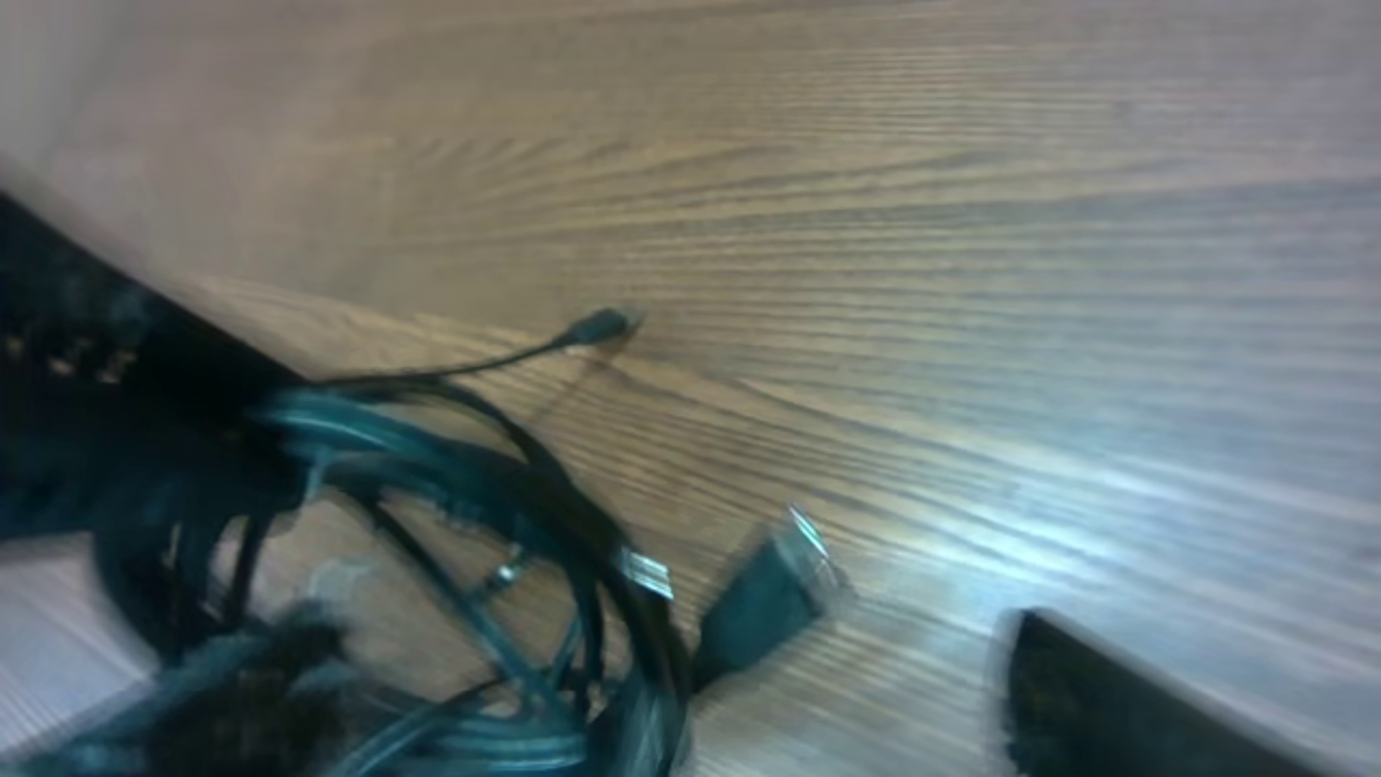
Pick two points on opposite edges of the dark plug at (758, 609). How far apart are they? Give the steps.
Actual size ~ 1.5 cm
Edges: (729, 585), (792, 638)
Size in the image = sqrt((792 - 729)**2 + (638 - 585)**2) = 82 px
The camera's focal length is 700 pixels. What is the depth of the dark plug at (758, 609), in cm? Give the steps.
Distance = focal length * actual size / size in the image = 700 * 1.5 / 82 = 12.8 cm
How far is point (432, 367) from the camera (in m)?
0.385
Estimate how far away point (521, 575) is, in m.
0.321
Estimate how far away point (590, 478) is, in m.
0.322
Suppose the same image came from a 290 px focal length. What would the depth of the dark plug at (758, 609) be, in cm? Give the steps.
Distance = focal length * actual size / size in the image = 290 * 1.5 / 82 = 5.3 cm
